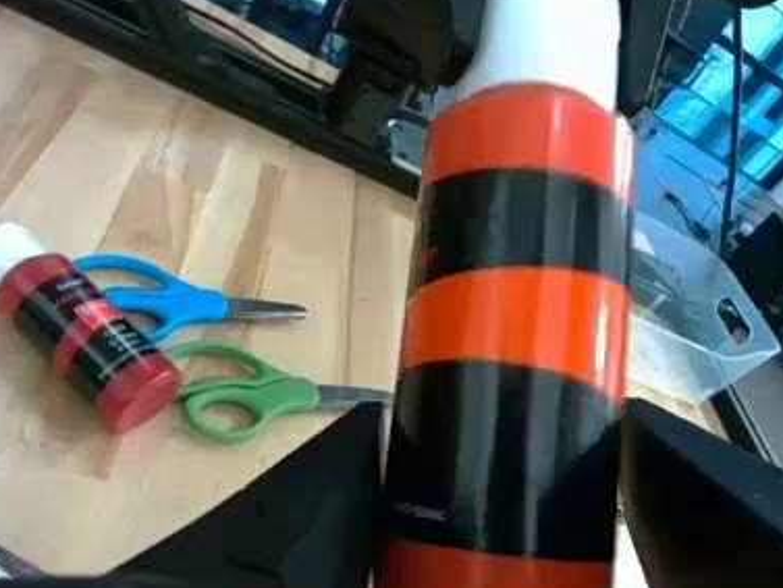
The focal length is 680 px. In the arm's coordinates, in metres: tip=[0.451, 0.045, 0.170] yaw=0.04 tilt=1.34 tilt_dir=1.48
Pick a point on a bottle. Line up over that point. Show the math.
Bottle: at (111, 364)
Spot straight below the gripper: (518, 435)
Offset right in the image ≈ -0.084 m
Offset up in the image ≈ 0.123 m
Image right, in the arm's axes = (cos(yaw), sin(yaw)) = (cos(0.04), sin(0.04)) = (0.999, 0.040)
Image up, in the arm's axes = (-sin(yaw), cos(yaw)) = (-0.040, 0.999)
Move = offset right × image right + offset up × image up = -0.084 × (0.999, 0.040) + 0.123 × (-0.040, 0.999) = (-0.089, 0.120) m
Target = tip + move = (0.451, 0.045) + (-0.089, 0.120) = (0.362, 0.165) m
Distance to move = √((-0.089)² + 0.120²) = 0.149 m
Lined up before moving (within 0.02 m)? 0.149 ≥ 0.02, so no
